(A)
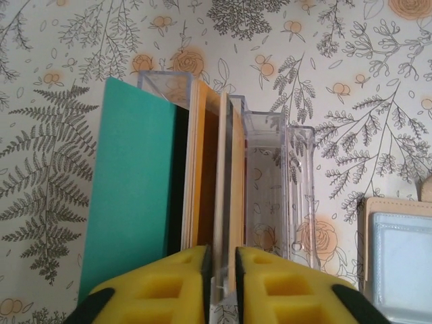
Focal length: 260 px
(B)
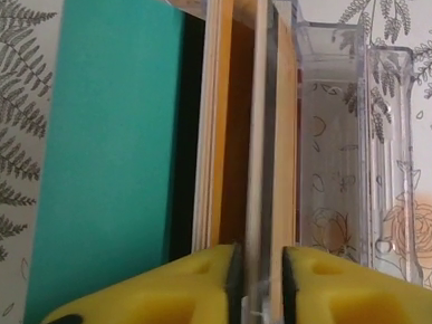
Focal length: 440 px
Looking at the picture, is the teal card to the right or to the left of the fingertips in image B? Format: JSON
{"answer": "left"}
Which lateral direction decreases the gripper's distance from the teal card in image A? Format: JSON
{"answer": "left"}
